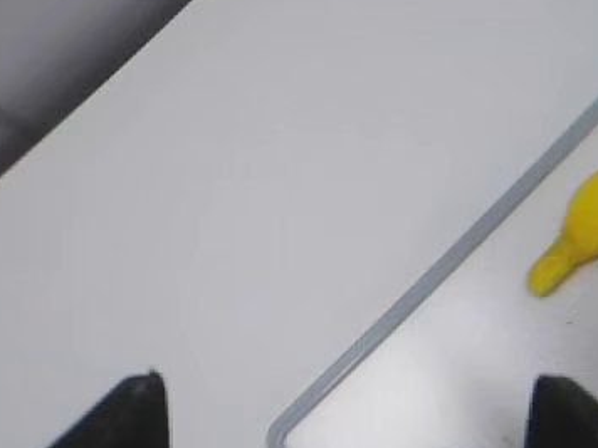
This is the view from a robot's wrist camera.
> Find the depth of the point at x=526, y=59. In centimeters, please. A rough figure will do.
around 35 centimeters
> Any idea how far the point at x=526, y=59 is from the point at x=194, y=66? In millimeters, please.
around 156 millimeters
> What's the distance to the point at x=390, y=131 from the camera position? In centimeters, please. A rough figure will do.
around 36 centimeters
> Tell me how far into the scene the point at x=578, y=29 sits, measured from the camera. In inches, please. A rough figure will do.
around 14 inches
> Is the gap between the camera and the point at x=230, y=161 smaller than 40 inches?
yes
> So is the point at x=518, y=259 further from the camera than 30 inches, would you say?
no
